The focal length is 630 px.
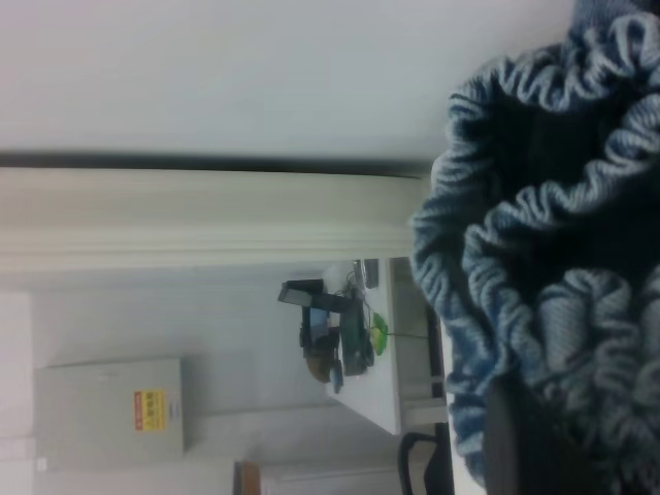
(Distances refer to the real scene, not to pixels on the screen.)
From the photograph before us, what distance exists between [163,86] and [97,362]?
2540 mm

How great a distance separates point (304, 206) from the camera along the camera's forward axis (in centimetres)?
98.8

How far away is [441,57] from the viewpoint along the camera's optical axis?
68.2cm

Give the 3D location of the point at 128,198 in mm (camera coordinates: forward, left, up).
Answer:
(906, 283, 79)

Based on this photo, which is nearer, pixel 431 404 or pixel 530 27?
pixel 530 27

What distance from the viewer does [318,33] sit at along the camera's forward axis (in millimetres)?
616

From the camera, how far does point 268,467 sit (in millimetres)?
3040

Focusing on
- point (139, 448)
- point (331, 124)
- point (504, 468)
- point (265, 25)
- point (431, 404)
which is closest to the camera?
point (504, 468)

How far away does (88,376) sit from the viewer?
9.754 feet

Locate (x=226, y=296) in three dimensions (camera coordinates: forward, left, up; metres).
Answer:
(3.107, 0.490, -0.212)

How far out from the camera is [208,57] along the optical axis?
65.3 centimetres

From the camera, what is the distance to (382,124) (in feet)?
2.88

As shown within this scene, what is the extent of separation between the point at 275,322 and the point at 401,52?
253.9 centimetres

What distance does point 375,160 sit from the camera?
3.448 feet

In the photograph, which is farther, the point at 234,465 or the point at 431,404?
the point at 234,465

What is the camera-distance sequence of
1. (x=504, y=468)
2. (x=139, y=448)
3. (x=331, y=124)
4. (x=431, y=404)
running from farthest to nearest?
(x=139, y=448)
(x=431, y=404)
(x=331, y=124)
(x=504, y=468)

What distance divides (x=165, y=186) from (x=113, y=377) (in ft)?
7.56

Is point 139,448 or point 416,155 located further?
point 139,448

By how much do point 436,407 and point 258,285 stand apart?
156.1 centimetres

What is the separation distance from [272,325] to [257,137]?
2281 millimetres

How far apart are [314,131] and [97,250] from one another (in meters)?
0.35

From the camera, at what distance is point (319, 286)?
8.778 feet

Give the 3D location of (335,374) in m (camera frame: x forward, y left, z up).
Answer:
(2.605, -0.043, -0.504)
